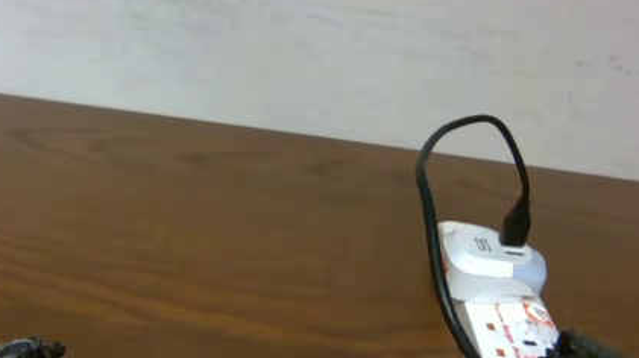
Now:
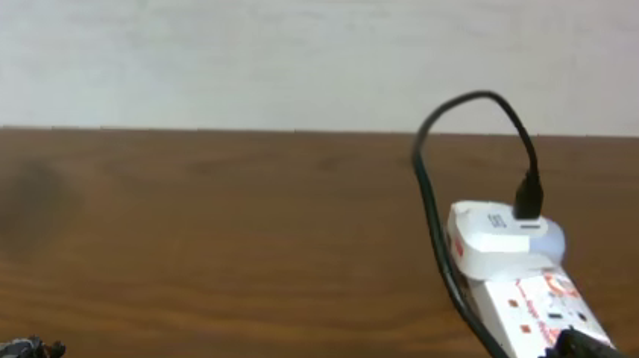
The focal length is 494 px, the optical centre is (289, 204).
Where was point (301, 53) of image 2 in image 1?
[306, 56]
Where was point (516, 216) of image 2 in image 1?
[503, 241]
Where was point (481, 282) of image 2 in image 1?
[462, 303]
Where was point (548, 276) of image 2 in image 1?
[526, 304]
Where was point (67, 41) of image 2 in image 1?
[72, 14]
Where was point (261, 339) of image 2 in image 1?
[239, 335]
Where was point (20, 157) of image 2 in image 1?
[10, 125]
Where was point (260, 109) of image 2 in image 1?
[259, 107]
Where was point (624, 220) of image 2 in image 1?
[604, 257]
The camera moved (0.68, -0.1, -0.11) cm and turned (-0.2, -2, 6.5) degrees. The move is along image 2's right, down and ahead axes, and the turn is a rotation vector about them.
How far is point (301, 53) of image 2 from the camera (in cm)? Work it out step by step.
Same point in image 1: (306, 56)
Lens distortion: small
With the camera's turn undone = (306, 56) rotated by (0.2, 2, -6.5) degrees = (306, 52)
Shift in x = 306 − 301 = 5 px, too small to triangulate
Depth by eye ≈ 57.6 cm
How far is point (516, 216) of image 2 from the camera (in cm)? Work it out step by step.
Same point in image 1: (503, 241)
Lens distortion: small
With the camera's turn undone = (503, 241) rotated by (0.2, 2, -6.5) degrees = (527, 214)
Shift in x = 527 − 516 = 11 px
Pixels from centre = 527 − 289 = 238 px
Depth = (focal length × move right − pixels from centre × move ahead) / shift = (494 × 0.68 − 238 × (-0.11)) / 11 = (335.92 − (-26.18)) / 11 = 362.1 / 11 = 32.9 cm
